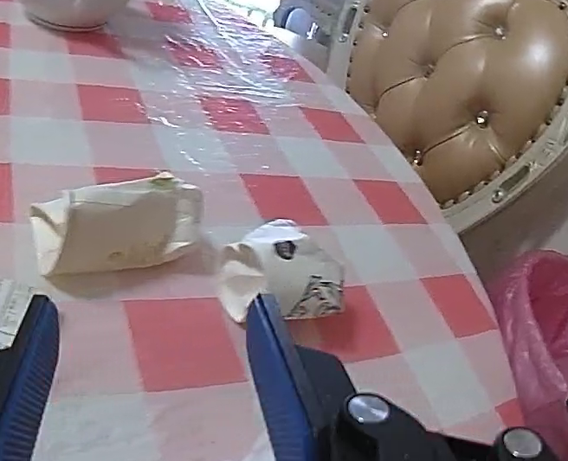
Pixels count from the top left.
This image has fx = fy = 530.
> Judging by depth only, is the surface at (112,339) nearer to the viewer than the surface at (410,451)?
No
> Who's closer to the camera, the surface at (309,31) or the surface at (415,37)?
The surface at (415,37)
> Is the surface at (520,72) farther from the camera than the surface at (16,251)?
Yes
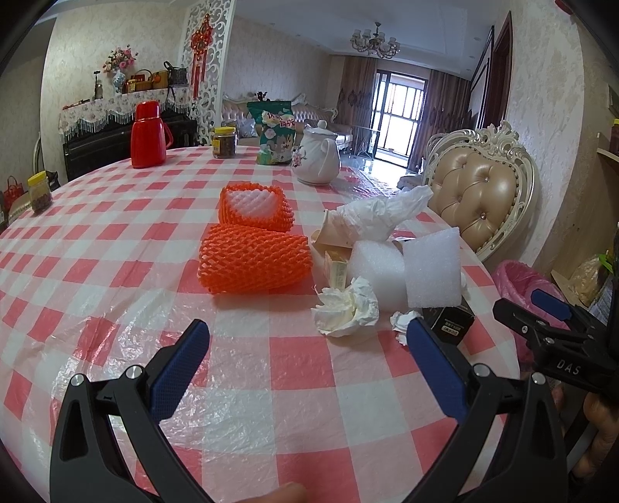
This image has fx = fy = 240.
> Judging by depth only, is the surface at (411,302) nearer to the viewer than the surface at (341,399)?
No
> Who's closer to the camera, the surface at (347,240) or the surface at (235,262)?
The surface at (235,262)
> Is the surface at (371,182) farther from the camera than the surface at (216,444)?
Yes
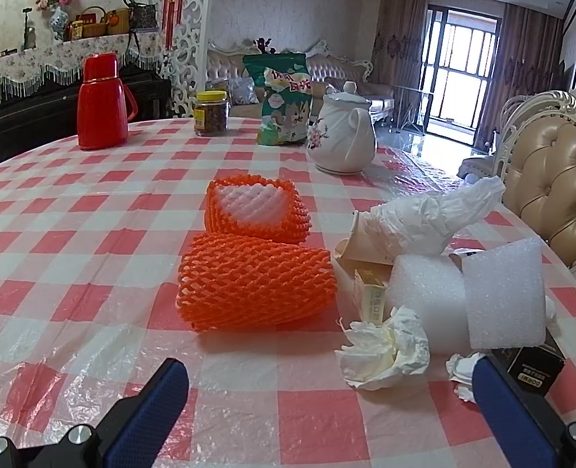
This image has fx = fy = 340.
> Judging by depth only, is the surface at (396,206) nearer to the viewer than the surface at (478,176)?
Yes
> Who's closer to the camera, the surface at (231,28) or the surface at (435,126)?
The surface at (231,28)
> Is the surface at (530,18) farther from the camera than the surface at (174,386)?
Yes
